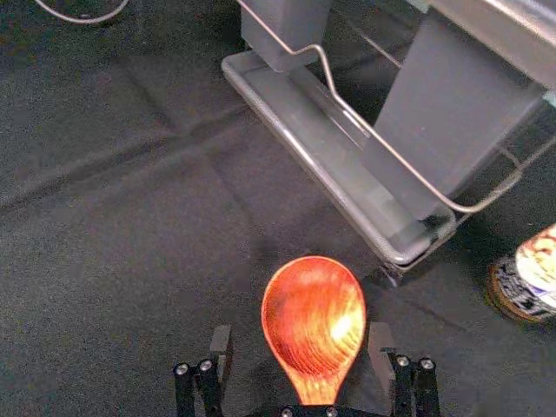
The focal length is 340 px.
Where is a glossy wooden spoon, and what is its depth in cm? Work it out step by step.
Pixel: (314, 301)
Opposite edges: (263, 330), (363, 330)
Apparent size = 363 - 263 = 100 px
True size ≈ 5.6 cm
Distance from the camera = focal length * true size / apparent size = 340 * 5.6 / 100 = 19.0 cm
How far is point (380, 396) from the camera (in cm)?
19.6
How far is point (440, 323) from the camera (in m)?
0.22
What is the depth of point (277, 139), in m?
0.29
